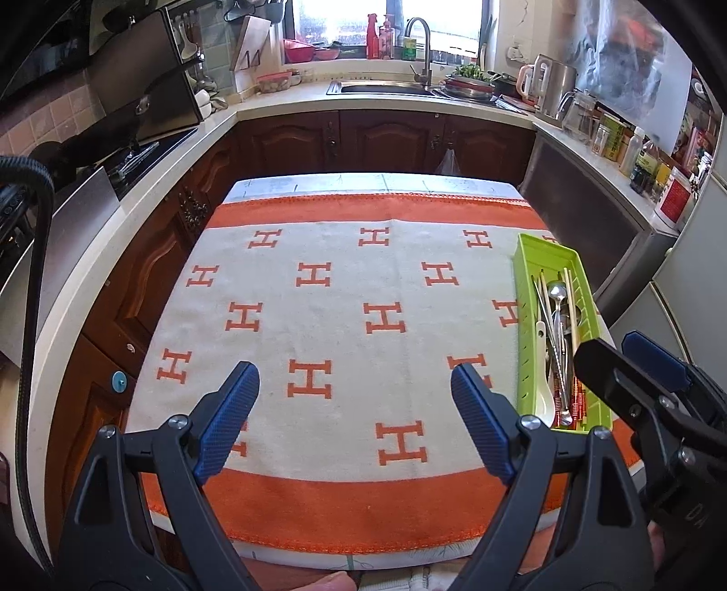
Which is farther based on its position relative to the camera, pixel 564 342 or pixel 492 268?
pixel 492 268

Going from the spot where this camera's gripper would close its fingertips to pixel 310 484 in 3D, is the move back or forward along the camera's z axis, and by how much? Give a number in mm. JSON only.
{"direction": "forward", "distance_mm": 75}

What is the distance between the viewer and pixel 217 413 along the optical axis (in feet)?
0.256

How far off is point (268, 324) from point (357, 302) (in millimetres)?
113

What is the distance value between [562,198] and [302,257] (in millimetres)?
865

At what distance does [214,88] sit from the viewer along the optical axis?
0.788 m

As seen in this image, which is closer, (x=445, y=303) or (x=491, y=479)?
(x=491, y=479)

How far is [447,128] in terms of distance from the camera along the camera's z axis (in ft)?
2.744

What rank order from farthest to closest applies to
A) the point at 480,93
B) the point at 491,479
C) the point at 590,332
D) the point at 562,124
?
the point at 480,93 → the point at 562,124 → the point at 590,332 → the point at 491,479

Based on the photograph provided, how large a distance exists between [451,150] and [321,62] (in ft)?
2.680

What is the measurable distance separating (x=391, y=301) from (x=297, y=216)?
236 mm

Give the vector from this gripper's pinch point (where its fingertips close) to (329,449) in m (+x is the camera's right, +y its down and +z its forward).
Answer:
(-0.025, 0.120, 0.100)

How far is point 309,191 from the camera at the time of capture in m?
0.533

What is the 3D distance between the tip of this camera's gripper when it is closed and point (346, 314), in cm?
20.4

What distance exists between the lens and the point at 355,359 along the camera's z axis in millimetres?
295

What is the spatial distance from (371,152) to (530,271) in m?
0.726

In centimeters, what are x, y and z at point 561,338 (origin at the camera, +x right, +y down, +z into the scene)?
(26.5, 6.8, 28.3)

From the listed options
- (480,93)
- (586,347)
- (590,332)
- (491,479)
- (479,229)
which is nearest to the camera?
(586,347)

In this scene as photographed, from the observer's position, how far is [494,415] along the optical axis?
7.6cm

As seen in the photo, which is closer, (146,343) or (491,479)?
(491,479)

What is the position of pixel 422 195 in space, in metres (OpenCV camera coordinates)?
(0.131, -0.176, 0.517)

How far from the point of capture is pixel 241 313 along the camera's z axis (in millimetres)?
334

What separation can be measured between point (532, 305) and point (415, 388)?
169mm

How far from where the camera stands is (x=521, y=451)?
6.1 cm

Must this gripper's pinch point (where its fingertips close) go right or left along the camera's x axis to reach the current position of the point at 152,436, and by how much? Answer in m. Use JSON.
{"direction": "left", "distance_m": 0.063}

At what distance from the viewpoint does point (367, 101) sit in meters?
0.764

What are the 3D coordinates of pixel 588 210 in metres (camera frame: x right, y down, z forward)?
(0.696, -0.224, 0.598)
